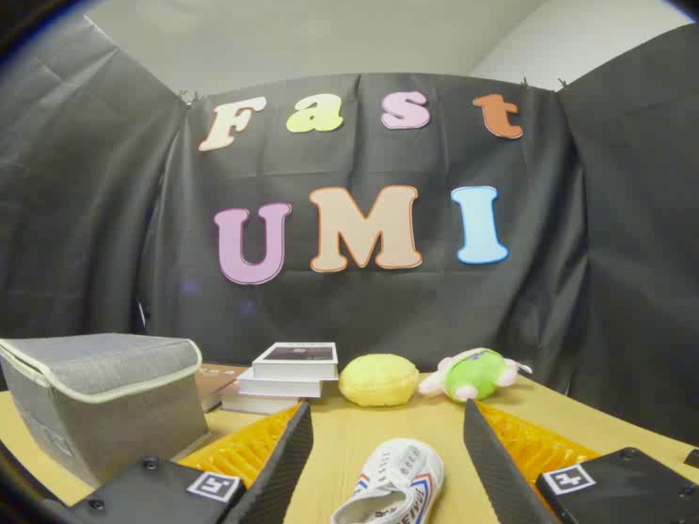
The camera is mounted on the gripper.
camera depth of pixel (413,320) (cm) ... 105.9
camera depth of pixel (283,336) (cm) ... 111.4
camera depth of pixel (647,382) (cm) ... 55.1
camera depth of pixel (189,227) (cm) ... 117.2
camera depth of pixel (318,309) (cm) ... 111.5
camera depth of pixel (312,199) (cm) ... 117.2
